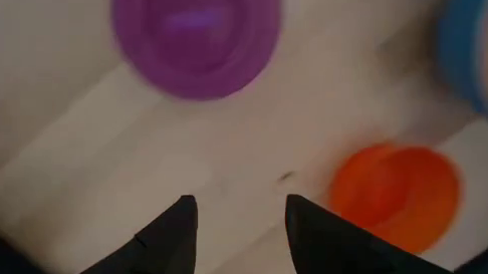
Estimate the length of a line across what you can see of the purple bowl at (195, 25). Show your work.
Physical size ≈ 12.9 cm
Edges: (115, 35), (277, 35)
Apparent size = 277 − 115 = 162 px
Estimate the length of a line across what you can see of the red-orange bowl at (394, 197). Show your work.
Physical size ≈ 11.8 cm
Edges: (343, 162), (455, 218)
Apparent size = √((455 − 343)² + (218 − 162)²) = 125 px
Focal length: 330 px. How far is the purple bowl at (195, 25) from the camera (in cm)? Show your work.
Depth = focal length × physical size / apparent size = 330 × 12.9 / 162 = 26.3 cm
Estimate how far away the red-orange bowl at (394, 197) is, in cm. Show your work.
Depth = focal length × physical size / apparent size = 330 × 11.8 / 125 = 31.2 cm
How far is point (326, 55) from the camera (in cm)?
28.7
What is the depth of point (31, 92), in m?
0.266
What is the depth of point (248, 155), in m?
0.309
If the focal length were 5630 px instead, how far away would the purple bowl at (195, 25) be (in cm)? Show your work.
Depth = focal length × physical size / apparent size = 5630 × 12.9 / 162 = 448.3 cm
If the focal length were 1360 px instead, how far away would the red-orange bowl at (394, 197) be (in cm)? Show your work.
Depth = focal length × physical size / apparent size = 1360 × 11.8 / 125 = 128.4 cm
